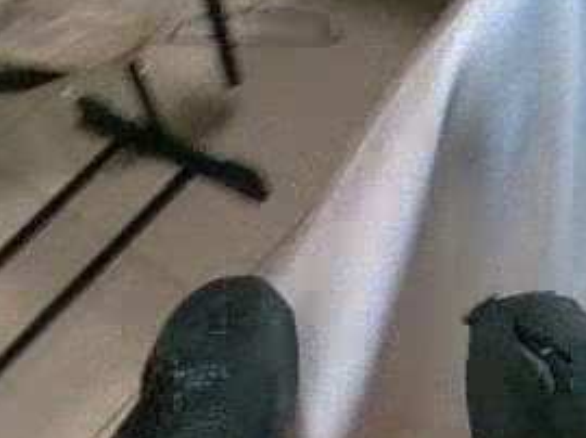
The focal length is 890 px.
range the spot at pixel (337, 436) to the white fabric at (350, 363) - 0.9 cm.
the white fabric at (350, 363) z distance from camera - 10.3 cm.
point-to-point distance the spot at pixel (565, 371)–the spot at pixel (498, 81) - 5.5 cm.
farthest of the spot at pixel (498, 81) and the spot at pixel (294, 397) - The spot at pixel (498, 81).
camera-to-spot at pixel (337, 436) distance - 10.0 cm.
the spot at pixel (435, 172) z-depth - 11.3 cm.
